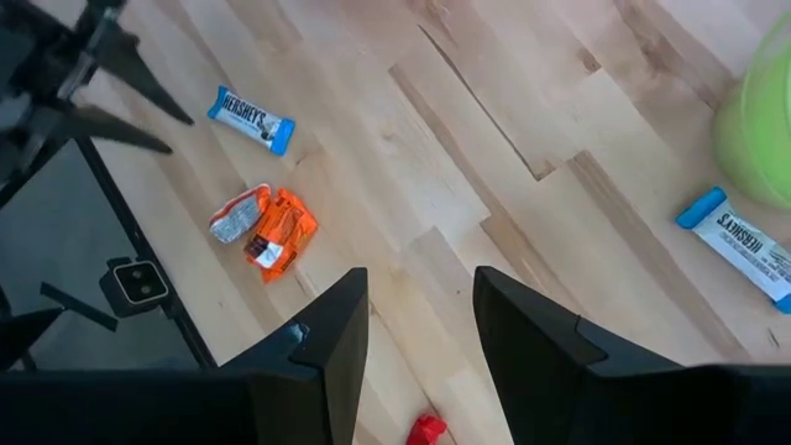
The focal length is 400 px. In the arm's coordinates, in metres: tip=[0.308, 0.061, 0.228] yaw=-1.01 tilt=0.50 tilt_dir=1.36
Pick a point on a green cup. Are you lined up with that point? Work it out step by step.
Green cup: pixel (754, 115)
Where the gripper would land: (511, 238)
Gap right in the picture ≈ 0.128 m
Gap up in the picture ≈ 0.071 m
Picture right, in the arm's axes = (cos(yaw), sin(yaw)) = (cos(-1.01), sin(-1.01)) = (0.532, -0.847)
Picture up, in the arm's axes = (-sin(yaw), cos(yaw)) = (0.847, 0.532)
Move = gap right * picture right + gap up * picture up = 0.128 * (0.532, -0.847) + 0.071 * (0.847, 0.532) = (0.128, -0.071) m
Target = tip + move = (0.308, 0.061) + (0.128, -0.071) = (0.436, -0.010) m
Distance to move = sqrt(0.128^2 + (-0.071)^2) = 0.146 m
Lined up (within 0.02 m)? 0.146 >= 0.02, so no
